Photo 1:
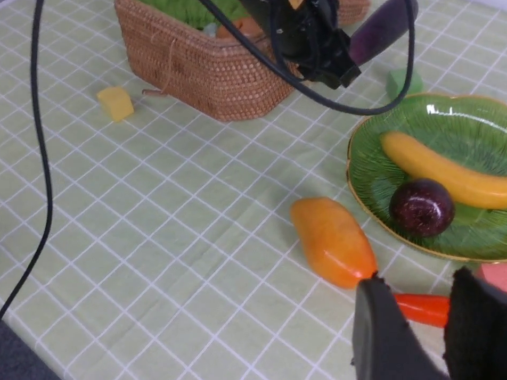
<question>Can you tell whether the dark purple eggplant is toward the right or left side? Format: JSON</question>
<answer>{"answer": "right"}</answer>
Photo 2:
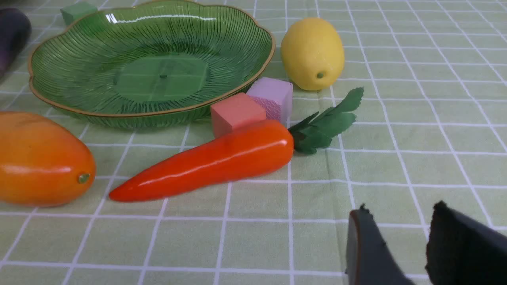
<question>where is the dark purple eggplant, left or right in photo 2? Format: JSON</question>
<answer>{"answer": "left"}</answer>
